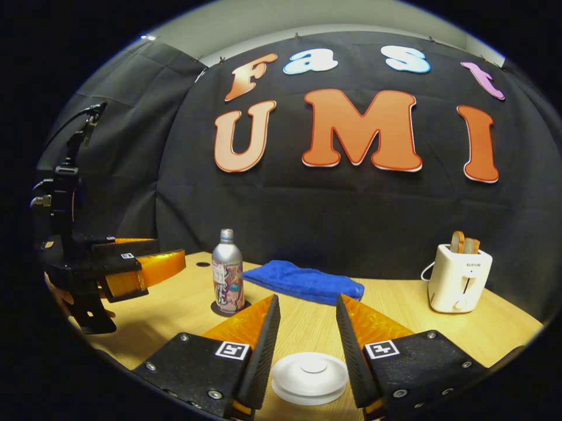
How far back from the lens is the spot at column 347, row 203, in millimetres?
The spot at column 347, row 203 sits about 539 mm away.
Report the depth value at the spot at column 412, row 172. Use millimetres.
It's roughly 431 mm from the lens.
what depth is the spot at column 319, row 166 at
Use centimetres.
It's 56.2 cm away.
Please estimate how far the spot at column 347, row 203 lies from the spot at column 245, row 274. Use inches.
Roughly 15.4 in.
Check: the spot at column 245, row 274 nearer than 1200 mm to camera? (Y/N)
Y.
